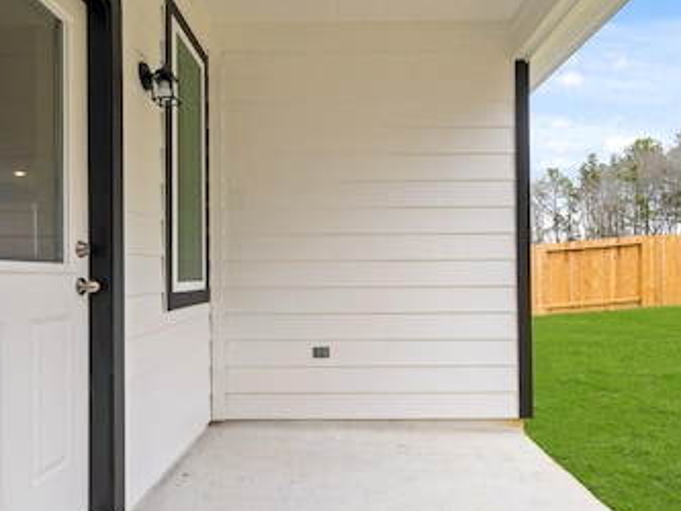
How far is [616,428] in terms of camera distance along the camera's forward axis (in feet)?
12.4

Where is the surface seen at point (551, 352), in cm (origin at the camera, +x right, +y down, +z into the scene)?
(221, 103, 595)

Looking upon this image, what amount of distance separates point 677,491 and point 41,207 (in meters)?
3.10

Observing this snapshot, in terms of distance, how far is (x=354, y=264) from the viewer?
3810 mm

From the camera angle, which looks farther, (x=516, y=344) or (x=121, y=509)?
(x=516, y=344)

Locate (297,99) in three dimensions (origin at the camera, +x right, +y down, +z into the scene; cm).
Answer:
(-29, -105, 383)

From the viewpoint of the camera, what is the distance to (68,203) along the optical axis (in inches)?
77.0

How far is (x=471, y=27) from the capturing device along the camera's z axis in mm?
3822

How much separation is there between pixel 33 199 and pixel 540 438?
10.7 ft

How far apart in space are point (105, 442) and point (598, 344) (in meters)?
5.41

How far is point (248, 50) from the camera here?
3847 millimetres

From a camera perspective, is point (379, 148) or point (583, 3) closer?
point (583, 3)

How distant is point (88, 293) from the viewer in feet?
6.74

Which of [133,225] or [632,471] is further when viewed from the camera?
[632,471]

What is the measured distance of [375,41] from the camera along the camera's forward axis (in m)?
3.83

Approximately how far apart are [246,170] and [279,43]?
0.88 metres

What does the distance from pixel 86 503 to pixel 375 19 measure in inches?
126

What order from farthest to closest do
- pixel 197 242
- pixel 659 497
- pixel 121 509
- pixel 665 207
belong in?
pixel 665 207 → pixel 197 242 → pixel 659 497 → pixel 121 509

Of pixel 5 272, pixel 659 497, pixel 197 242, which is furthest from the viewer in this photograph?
pixel 197 242

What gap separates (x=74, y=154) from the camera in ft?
6.60

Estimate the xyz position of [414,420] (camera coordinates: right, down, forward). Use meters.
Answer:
(0.49, 1.10, 3.75)

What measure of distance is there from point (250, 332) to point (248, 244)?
1.95 ft

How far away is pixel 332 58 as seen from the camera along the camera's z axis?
3.84m
